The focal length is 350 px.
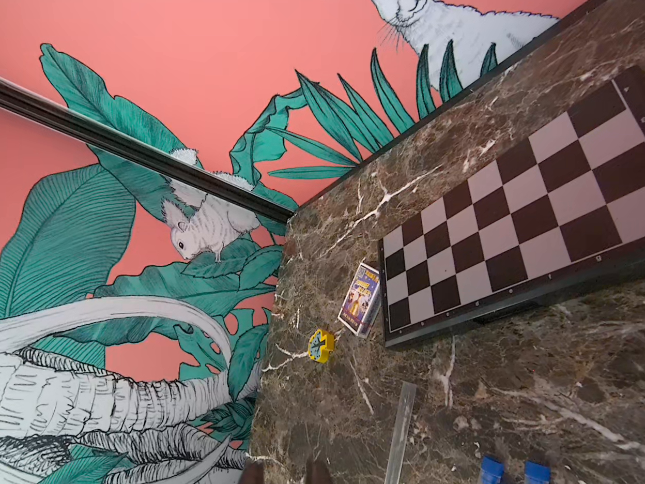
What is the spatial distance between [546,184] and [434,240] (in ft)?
0.373

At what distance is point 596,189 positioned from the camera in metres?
0.294

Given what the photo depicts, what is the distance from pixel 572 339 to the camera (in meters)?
0.296

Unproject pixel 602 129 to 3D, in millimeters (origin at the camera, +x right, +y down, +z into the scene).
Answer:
(215, -80, 305)

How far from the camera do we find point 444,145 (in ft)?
1.603

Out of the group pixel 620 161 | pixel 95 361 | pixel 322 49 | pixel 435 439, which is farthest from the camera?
pixel 95 361

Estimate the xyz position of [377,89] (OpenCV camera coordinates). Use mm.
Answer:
(76, -207, 543)

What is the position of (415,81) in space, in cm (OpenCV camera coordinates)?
(12.6, -20.7, 52.6)

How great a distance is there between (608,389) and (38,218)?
2.736 feet

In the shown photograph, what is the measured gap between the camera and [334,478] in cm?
45.5

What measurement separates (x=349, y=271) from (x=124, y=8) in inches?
18.93

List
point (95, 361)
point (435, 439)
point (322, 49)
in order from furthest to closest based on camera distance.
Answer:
point (95, 361) → point (322, 49) → point (435, 439)

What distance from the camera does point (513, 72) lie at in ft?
1.428

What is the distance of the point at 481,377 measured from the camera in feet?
1.129

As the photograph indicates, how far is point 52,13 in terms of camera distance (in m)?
0.493

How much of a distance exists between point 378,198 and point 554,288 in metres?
0.314

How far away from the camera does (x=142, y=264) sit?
0.696 metres

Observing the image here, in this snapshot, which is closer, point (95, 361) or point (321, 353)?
point (321, 353)

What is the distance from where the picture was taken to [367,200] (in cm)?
60.0

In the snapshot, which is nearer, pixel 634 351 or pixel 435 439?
pixel 634 351

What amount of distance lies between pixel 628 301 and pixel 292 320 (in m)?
0.517

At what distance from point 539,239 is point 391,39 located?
30.3 cm

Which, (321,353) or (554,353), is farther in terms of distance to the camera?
(321,353)
